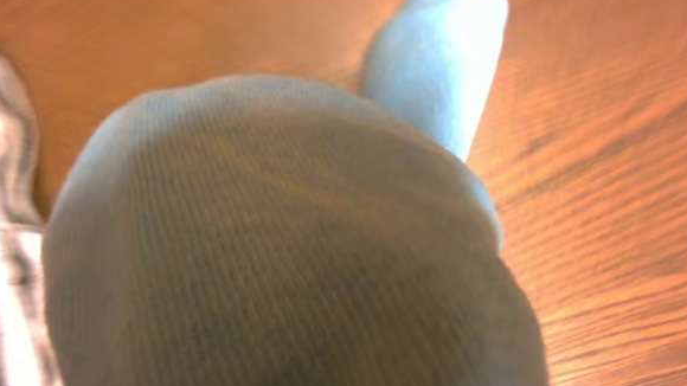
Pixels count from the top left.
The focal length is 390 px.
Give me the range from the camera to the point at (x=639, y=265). 277 millimetres
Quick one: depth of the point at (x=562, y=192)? 275 millimetres
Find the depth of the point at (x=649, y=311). 279 millimetres
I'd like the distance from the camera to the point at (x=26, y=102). 279 millimetres
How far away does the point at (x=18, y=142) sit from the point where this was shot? 268 millimetres
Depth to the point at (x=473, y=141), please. 275 millimetres
